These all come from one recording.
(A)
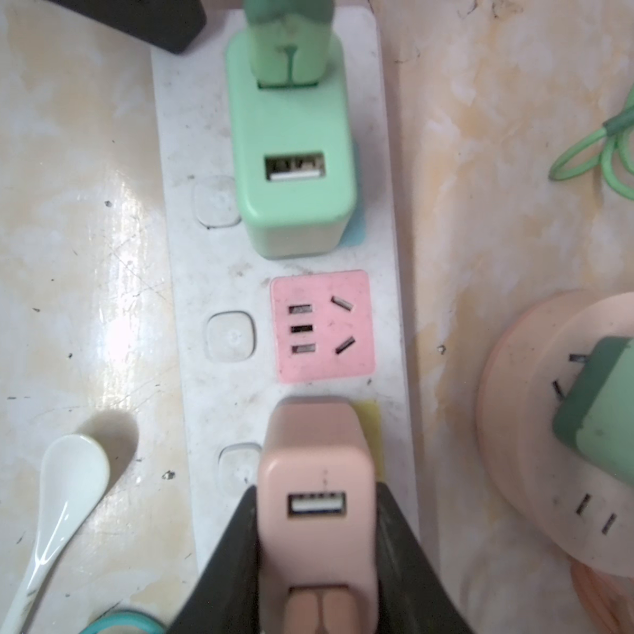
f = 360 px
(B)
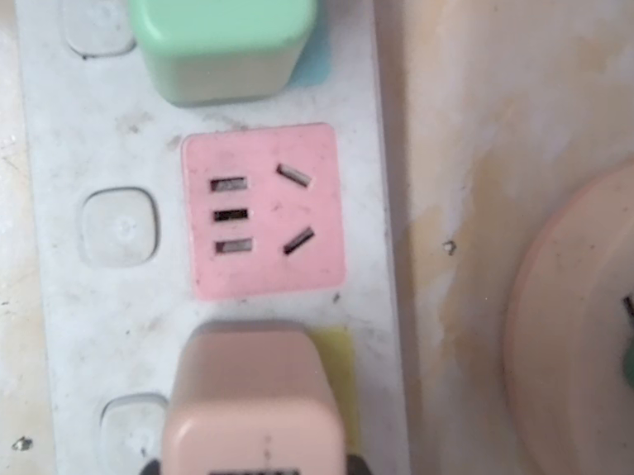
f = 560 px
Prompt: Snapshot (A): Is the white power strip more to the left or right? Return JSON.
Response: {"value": "left"}

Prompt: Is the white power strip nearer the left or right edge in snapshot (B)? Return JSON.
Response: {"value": "left"}

